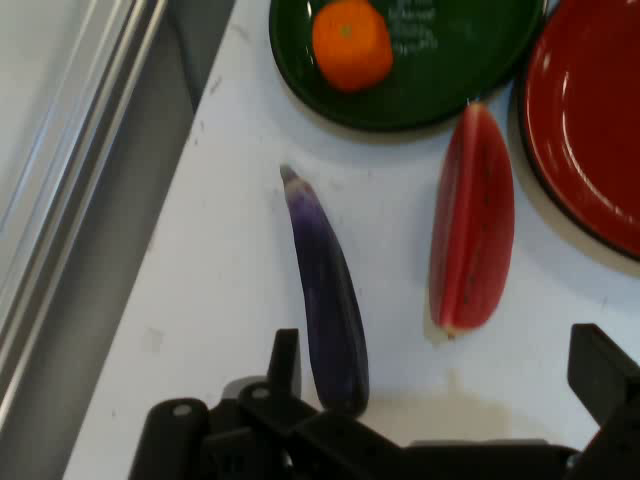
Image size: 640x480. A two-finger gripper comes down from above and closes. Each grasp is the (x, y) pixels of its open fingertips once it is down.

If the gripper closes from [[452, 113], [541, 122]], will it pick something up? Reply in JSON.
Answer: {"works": false, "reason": "off_balance"}

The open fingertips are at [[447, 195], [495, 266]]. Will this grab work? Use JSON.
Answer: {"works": false, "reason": "slips"}

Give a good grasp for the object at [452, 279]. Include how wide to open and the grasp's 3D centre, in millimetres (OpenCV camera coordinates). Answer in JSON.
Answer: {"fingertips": [[431, 223], [516, 226]], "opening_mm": 57, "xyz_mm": [104, -10, 417]}

